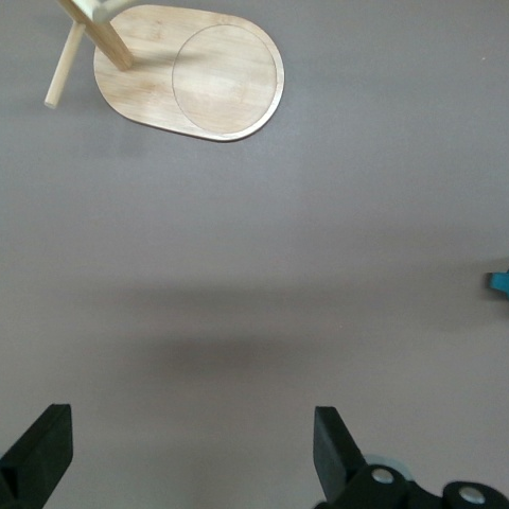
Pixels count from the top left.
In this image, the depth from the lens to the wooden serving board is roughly 0.47 m.
